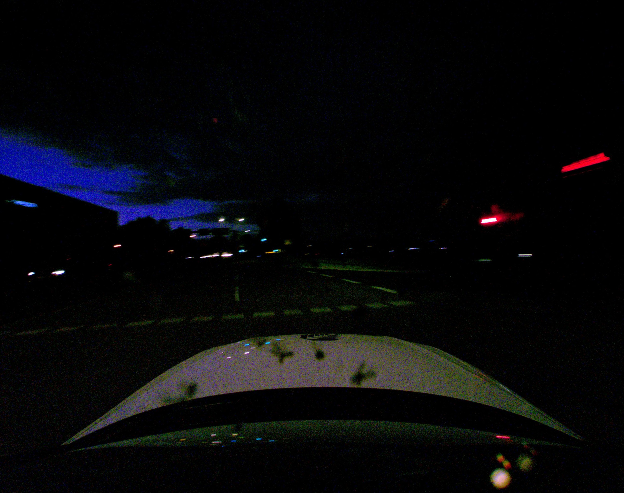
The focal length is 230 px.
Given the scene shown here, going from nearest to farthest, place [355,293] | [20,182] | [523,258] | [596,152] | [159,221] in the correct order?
[596,152] < [355,293] < [523,258] < [20,182] < [159,221]

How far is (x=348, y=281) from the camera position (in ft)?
35.2

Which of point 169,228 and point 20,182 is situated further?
point 169,228

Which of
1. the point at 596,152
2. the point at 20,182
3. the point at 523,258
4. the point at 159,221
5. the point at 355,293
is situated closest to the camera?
the point at 596,152

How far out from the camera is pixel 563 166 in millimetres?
4097

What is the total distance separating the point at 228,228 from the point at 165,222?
2517cm

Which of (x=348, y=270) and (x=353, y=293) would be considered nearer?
(x=353, y=293)

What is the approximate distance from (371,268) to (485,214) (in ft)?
22.6

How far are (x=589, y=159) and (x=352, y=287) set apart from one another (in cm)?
658

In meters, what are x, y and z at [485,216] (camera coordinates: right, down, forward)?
(8.97, -1.50, 12.35)

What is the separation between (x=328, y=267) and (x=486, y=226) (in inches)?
410

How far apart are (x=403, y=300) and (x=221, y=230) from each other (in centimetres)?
5479

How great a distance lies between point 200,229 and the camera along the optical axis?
5558 cm

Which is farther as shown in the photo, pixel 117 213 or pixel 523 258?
pixel 117 213

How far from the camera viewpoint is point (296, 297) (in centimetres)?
758

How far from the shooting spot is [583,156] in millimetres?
3946

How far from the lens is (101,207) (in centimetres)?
6269

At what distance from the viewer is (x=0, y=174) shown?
37617 mm

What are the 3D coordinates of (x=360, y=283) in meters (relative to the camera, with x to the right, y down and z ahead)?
(1.82, 1.59, 9.76)

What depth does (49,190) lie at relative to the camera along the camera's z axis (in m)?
46.7

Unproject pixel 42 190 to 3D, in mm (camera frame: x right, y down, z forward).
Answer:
(-53047, -10532, 45233)

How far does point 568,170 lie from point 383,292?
502 cm

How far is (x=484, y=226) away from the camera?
39.8 ft
